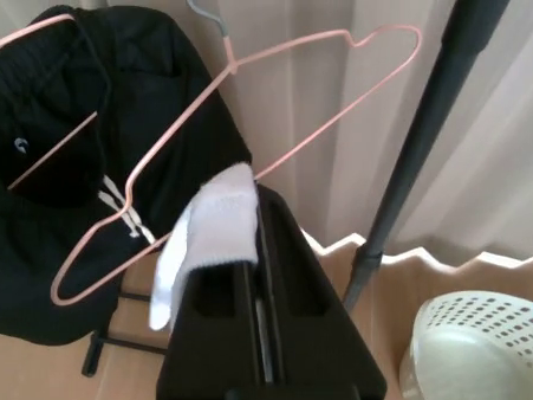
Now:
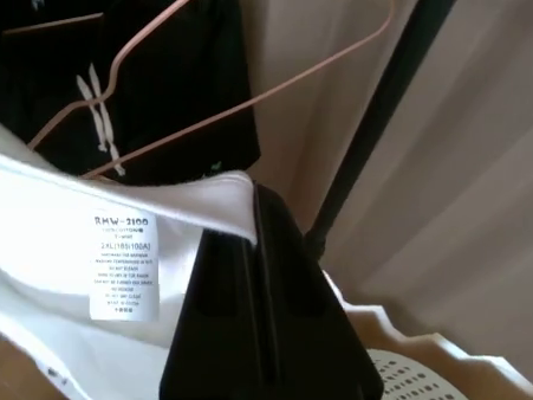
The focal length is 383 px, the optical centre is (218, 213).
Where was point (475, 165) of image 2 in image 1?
[472, 97]
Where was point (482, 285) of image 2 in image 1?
[514, 196]
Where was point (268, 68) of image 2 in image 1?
[239, 82]
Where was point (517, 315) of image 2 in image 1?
out of view
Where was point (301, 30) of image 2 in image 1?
[260, 39]
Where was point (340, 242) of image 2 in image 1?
[363, 206]
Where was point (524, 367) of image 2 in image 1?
out of view
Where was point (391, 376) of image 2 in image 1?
[460, 312]
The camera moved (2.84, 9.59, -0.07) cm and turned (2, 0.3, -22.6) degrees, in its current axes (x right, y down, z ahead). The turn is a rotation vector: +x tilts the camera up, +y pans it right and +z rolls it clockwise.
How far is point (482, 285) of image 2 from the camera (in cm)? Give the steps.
Same point in image 1: (514, 196)
Lens distortion: small
Corrected for the turn = (514, 196) rotated by (-2, -0.3, 22.6) degrees = (493, 324)
Disparity in y = 324 - 285 = 39 px
Pixels from centre = 324 - 213 = 111 px
Depth = (focal length × move down - pixels from centre × move ahead) / disparity = (383 × 9.59 - 111 × (-0.07)) / 39 = (3672.97 - (-7.77)) / 39 = 3680.74 / 39 = 94.4 cm
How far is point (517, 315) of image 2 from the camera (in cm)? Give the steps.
Same point in image 1: out of view, so can't triangulate
Depth ≈ 94.5 cm
